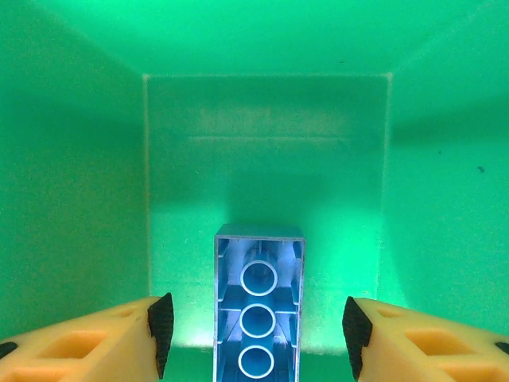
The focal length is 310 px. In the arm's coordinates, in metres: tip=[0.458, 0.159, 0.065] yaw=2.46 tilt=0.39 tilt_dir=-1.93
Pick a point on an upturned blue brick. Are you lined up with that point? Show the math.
Upturned blue brick: at (258, 274)
Where the gripper would land: (264, 282)
Gap right in the image ≈ -0.003 m
Gap up in the image ≈ 0.000 m
Image right, in the arm's axes = (cos(yaw), sin(yaw)) = (cos(2.46), sin(2.46)) = (-0.777, 0.630)
Image up, in the arm's axes = (-sin(yaw), cos(yaw)) = (-0.630, -0.777)
Move = gap right · image right + gap up · image up = -0.003 · (-0.777, 0.630) + 0.000 · (-0.630, -0.777) = (0.002, -0.002) m
New position = tip + move = (0.458, 0.159) + (0.002, -0.002) = (0.460, 0.157) m
Length of the move = √(0.002² + (-0.002)²) = 0.003 m
Lined up (within 0.02 m)? 0.003 < 0.02, so yes
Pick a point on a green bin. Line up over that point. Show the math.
Green bin: at (262, 135)
Where the gripper would land: (264, 282)
Gap right in the image ≈ -0.003 m
Gap up in the image ≈ 0.058 m
Image right, in the arm's axes = (cos(yaw), sin(yaw)) = (cos(2.46), sin(2.46)) = (-0.777, 0.630)
Image up, in the arm's axes = (-sin(yaw), cos(yaw)) = (-0.630, -0.777)
Move = gap right · image right + gap up · image up = -0.003 · (-0.777, 0.630) + 0.058 · (-0.630, -0.777) = (-0.034, -0.047) m
New position = tip + move = (0.458, 0.159) + (-0.034, -0.047) = (0.424, 0.112) m
Length of the move = √((-0.034)² + (-0.047)²) = 0.058 m
Lined up to begin with (within 0.02 m)? 0.058 ≥ 0.02, so no
